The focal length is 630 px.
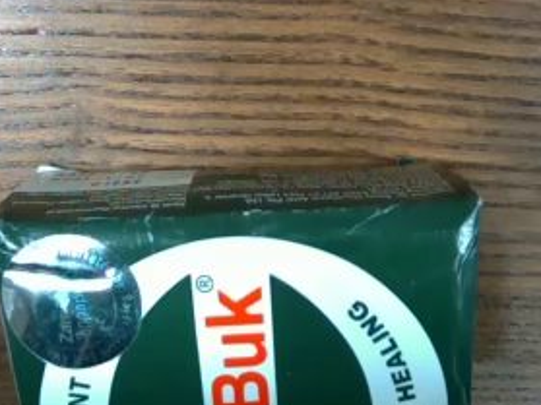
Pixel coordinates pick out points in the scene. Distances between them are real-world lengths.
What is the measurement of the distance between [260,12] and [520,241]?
56mm

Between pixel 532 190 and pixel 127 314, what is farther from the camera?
pixel 532 190

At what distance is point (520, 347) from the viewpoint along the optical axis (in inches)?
4.31

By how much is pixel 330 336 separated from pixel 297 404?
1.1 cm

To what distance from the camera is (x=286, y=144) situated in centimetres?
10.0

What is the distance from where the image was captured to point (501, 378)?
111mm

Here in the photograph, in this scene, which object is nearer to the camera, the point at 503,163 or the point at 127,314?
the point at 127,314

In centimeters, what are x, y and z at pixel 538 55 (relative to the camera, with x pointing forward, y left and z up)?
(9.6, -4.1, 2.3)

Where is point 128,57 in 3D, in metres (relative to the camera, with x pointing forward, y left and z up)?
(0.097, 0.021, 0.022)

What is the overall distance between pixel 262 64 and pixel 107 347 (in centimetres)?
4.7

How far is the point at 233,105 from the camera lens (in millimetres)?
99

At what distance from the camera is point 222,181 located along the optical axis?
0.089 meters

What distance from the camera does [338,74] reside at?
97mm

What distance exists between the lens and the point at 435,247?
3.10 inches

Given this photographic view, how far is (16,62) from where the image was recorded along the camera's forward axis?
0.319 ft

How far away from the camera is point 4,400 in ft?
0.369

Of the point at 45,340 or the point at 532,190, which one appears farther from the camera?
the point at 532,190

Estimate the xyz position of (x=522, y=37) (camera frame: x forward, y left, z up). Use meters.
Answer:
(0.096, -0.038, 0.025)

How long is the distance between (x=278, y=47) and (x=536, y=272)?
5.7cm
